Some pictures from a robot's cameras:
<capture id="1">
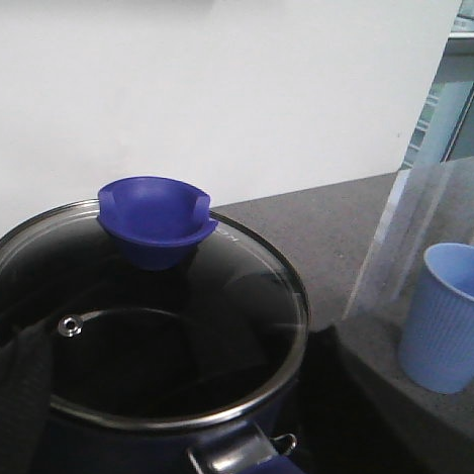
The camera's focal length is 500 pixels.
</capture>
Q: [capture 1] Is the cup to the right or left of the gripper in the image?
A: right
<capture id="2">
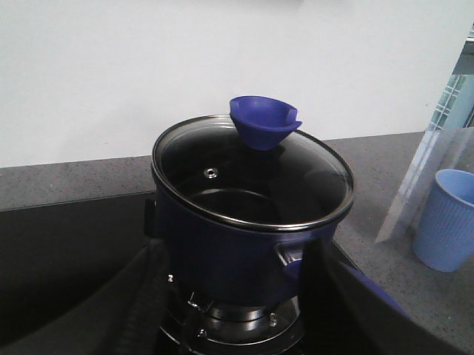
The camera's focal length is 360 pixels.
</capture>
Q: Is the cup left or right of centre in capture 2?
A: right
